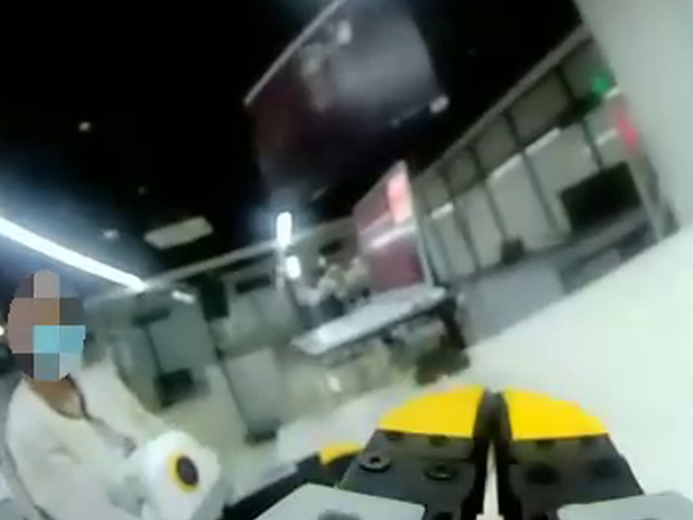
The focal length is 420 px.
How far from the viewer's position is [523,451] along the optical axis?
0.078 m

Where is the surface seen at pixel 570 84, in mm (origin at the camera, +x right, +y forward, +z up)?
(2072, 3318, 1670)

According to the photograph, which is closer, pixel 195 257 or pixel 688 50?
pixel 688 50

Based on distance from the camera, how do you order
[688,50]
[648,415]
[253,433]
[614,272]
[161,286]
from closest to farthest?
[648,415] < [614,272] < [688,50] < [253,433] < [161,286]

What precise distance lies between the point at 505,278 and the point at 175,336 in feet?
13.309

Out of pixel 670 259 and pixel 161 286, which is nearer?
pixel 670 259

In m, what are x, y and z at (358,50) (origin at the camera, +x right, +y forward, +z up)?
(0.005, 0.785, 0.420)

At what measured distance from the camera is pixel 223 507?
0.272 metres

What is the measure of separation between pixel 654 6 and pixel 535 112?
195.4 cm

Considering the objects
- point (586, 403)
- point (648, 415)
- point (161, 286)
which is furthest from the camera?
point (161, 286)

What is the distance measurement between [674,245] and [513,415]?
1.055 metres

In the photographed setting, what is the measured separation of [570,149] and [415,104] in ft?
11.737

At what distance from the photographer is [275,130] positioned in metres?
1.025

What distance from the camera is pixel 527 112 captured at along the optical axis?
156.55 inches

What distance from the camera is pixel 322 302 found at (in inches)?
193.85

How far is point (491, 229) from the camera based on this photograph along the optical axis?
4.991 metres

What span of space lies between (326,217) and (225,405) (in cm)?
271.9

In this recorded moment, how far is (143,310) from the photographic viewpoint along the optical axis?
4.917 metres

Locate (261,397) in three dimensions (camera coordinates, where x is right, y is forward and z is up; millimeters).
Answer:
(-868, 3810, -1294)

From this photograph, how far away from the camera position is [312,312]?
16.735 feet

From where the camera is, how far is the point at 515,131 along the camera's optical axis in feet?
13.822

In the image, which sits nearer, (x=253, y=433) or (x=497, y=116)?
(x=253, y=433)

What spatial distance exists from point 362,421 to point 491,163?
462.3 centimetres
